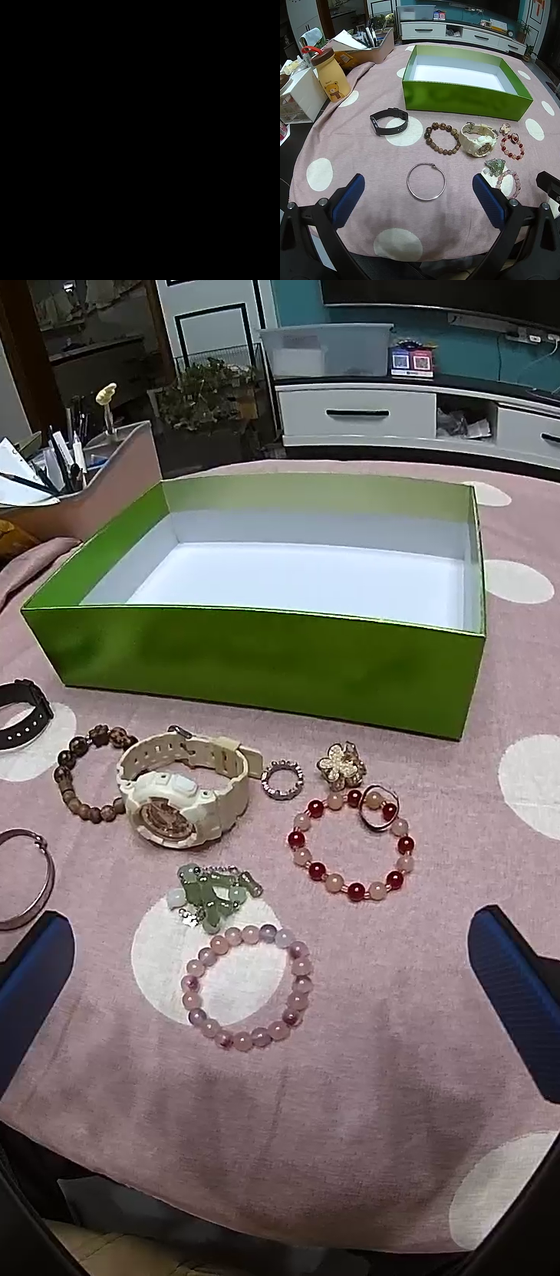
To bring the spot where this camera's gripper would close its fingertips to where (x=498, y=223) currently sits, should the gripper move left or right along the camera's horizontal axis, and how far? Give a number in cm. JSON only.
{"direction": "right", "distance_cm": 5.1}

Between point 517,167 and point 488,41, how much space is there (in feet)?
6.77

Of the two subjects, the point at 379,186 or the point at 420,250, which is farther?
the point at 379,186

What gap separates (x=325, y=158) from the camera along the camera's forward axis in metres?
0.21

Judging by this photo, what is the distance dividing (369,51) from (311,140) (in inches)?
12.86

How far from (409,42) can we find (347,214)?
2.03 meters

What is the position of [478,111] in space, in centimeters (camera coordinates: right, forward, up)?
(12.2, 25.2, 5.9)

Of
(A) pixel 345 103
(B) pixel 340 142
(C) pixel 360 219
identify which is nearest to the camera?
(C) pixel 360 219

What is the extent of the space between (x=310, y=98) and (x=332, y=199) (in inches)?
12.53

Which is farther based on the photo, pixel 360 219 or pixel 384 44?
pixel 384 44

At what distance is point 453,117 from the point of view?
26.2 centimetres

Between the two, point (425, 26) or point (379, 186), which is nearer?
point (379, 186)

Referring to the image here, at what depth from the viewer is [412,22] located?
47.46 inches

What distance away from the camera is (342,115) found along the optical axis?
0.27m

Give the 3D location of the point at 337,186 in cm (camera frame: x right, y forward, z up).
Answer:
(-14.3, 18.8, -8.2)

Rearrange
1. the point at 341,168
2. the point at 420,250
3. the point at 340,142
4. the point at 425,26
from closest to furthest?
1. the point at 420,250
2. the point at 341,168
3. the point at 340,142
4. the point at 425,26

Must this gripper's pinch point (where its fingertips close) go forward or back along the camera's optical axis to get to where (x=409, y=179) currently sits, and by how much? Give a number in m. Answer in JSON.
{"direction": "forward", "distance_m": 0.068}

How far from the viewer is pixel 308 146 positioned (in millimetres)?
206

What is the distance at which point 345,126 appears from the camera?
0.829 feet

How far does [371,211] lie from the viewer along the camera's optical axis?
17.1 cm

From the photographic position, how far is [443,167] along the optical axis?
20.9 centimetres

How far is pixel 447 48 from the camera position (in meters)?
0.31

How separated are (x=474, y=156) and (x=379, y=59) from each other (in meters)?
0.42

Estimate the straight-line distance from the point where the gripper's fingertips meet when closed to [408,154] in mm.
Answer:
91

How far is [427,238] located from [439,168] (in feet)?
0.37

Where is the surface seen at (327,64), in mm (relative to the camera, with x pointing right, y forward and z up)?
(-215, 212, 174)

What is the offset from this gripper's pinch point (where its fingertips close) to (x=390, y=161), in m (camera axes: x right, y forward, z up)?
(-0.046, 0.083, -0.004)
